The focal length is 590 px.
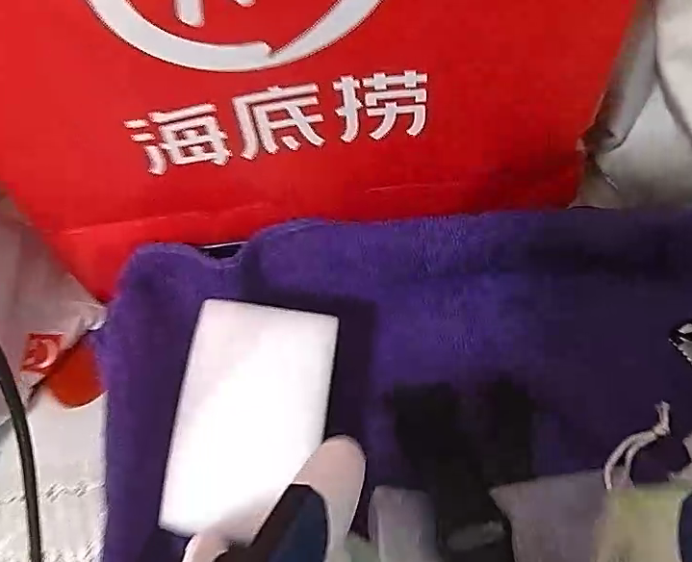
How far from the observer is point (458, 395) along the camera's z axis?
22.0cm

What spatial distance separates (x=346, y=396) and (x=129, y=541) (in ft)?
0.32

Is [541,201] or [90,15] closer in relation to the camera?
[90,15]

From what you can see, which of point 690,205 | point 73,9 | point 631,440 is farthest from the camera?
point 690,205

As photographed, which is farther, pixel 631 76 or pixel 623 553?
pixel 631 76

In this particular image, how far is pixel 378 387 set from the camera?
0.22 metres

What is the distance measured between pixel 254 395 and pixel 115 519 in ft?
0.21

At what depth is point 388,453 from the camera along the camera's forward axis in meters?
0.21

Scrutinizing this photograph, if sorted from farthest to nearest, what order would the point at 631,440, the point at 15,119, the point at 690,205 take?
1. the point at 690,205
2. the point at 631,440
3. the point at 15,119

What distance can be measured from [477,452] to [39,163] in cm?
19.1

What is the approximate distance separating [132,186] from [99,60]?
5.7 centimetres

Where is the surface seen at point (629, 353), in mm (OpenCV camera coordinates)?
(114, 29, 219)

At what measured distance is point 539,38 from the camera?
0.531ft

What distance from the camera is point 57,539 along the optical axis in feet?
0.70

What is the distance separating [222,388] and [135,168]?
8.1 cm

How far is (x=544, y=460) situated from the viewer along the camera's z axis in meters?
0.20

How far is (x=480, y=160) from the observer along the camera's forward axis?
0.20 metres

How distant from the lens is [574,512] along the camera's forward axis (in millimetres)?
187

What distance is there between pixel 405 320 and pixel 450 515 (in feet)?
0.26

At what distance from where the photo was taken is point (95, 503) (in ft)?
0.72

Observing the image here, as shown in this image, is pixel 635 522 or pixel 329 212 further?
pixel 329 212

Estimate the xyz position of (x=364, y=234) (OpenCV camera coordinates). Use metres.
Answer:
(0.007, -0.018, 0.224)

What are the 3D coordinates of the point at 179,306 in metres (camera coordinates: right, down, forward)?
(-0.065, 0.009, 0.225)
